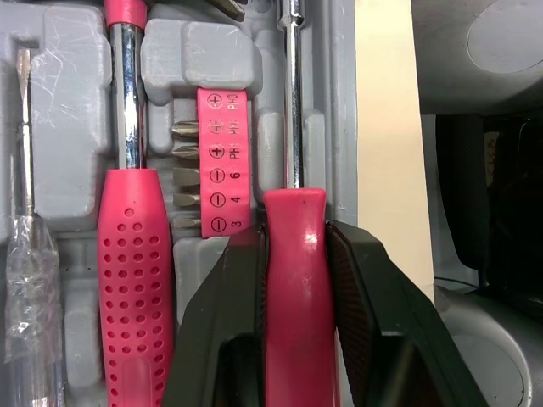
[request] Guess how far the pink bit holder at [223, 161] is from the lens. Round it.
[reply] approx. 11 centimeters
[request] What's the real length of the pink bit holder at [223, 161], longest dimension? Round it.
[reply] approx. 5 centimeters
